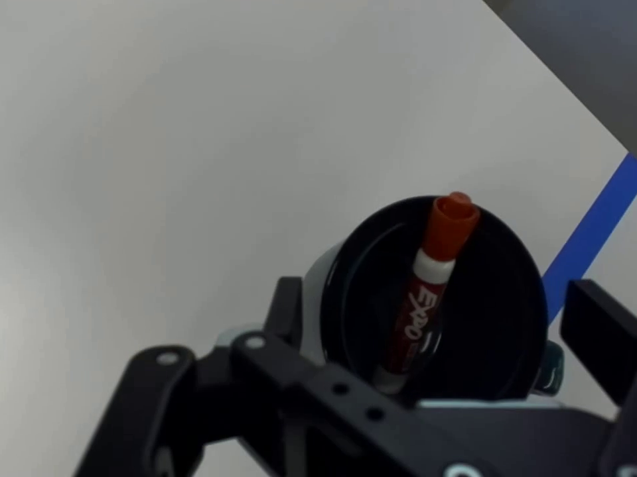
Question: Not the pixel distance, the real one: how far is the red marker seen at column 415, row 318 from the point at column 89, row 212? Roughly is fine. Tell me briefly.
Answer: Just about 18 centimetres.

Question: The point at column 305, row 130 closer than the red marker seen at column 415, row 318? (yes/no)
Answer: No.

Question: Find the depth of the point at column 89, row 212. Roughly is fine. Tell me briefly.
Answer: Roughly 26 centimetres from the viewpoint.

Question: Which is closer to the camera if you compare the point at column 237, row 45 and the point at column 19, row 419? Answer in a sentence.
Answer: The point at column 19, row 419 is closer.

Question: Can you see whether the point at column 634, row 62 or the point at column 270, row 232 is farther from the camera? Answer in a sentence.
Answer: That's the point at column 634, row 62.

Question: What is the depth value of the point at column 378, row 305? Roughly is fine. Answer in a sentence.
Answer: The camera is 27 centimetres from the point at column 378, row 305.

